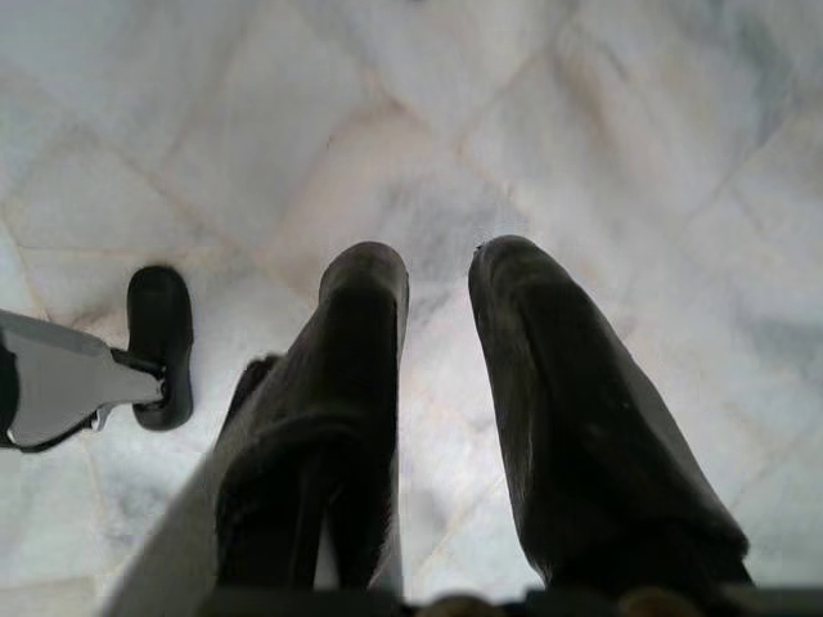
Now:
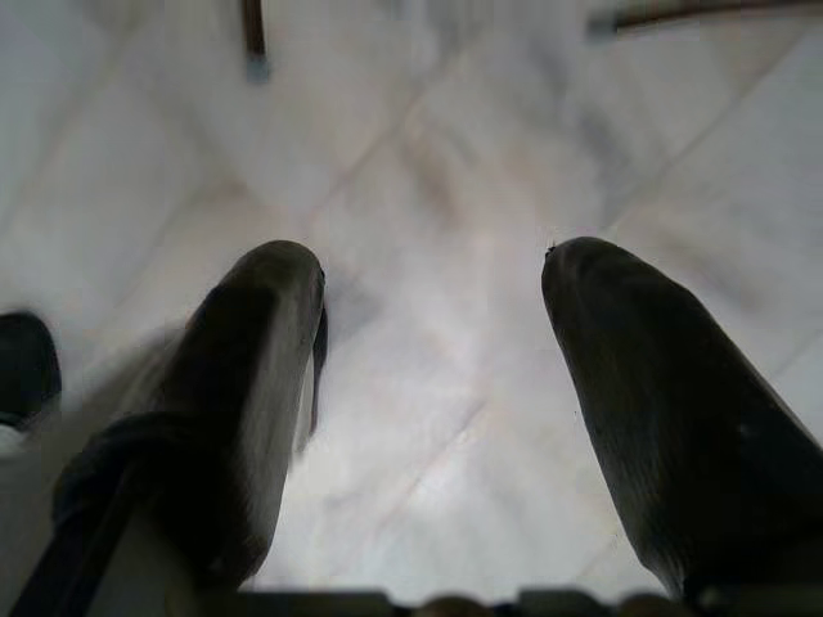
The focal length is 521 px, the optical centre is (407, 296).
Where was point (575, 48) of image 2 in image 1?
out of view
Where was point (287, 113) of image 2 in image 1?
[443, 29]
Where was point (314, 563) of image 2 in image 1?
[460, 486]
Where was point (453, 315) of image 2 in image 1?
[603, 234]
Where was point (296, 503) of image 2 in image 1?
[444, 423]
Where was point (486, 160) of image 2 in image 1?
[639, 74]
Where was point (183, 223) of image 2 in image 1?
[341, 139]
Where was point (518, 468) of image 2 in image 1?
[667, 393]
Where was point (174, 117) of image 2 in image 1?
[335, 35]
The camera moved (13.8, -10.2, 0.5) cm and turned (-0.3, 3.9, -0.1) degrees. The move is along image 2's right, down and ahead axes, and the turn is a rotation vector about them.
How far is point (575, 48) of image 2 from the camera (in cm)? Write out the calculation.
In image 1: out of view, so can't triangulate
Estimated depth ≈ 62.4 cm
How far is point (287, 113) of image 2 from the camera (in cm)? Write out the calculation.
In image 1: (443, 29)
Lens distortion: small
With the camera's turn undone = (443, 29) rotated by (0.3, -3.9, 0.1) degrees = (408, 26)
Parallax in x = 408 - 287 = 121 px
Pixels from centre = 408 - 407 = 1 px
Depth = (focal length × move right - pixels from centre × move ahead) / parallax = (521 × 13.8 - 1 × 0.5) / 121 = (7189.8 - 0.5) / 121 = 7189.3 / 121 = 59.4 cm
